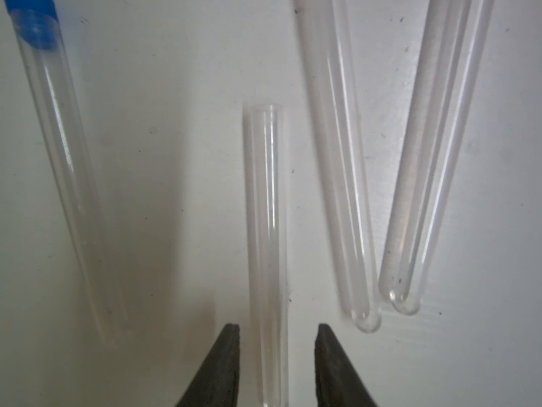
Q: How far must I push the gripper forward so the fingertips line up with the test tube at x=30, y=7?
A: 6.1 cm
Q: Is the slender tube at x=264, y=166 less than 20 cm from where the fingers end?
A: yes
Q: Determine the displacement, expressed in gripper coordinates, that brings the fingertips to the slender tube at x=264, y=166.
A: 0.6 cm left, 5.0 cm up, 4.6 cm forward
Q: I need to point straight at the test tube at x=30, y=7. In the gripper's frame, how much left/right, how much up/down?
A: 10.2 cm left, 10.9 cm up
